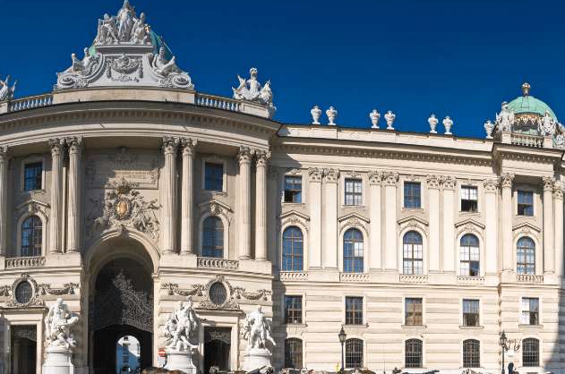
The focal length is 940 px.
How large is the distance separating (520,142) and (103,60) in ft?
100

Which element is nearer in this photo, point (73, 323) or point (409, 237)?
point (73, 323)

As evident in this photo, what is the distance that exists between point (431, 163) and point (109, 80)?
23266 millimetres

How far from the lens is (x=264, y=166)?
6170cm

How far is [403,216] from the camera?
65.7 m

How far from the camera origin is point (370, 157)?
2585 inches

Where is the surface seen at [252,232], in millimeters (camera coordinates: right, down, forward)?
(-1990, 2956, 61173)

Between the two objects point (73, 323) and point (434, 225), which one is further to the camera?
point (434, 225)

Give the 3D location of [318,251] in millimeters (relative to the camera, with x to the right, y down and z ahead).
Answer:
(2439, 4422, 63769)

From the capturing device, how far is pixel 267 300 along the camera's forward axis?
2358 inches

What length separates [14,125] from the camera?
60047 millimetres

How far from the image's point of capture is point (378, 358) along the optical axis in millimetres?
63300

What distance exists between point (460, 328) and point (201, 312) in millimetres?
19262

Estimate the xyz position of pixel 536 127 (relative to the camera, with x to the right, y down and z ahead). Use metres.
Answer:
(21.55, -5.04, 79.67)

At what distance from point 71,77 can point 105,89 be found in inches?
97.0

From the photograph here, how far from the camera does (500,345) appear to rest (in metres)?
65.1

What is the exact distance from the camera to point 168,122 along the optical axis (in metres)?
59.1

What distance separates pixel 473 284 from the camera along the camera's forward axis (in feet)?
216

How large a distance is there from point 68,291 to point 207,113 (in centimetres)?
1398

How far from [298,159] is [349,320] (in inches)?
454
